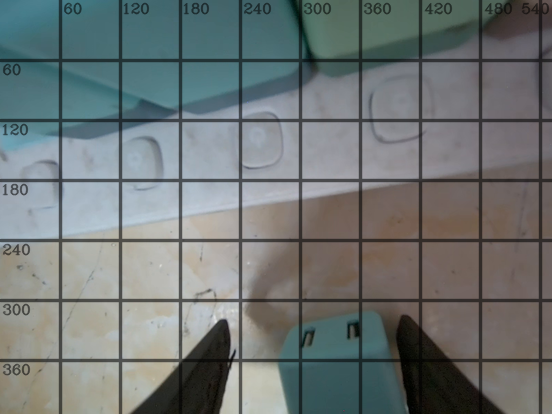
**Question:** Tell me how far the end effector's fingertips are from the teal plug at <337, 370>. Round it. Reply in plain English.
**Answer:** The distance from the fingertips to the teal plug at <337, 370> is 0.02m.

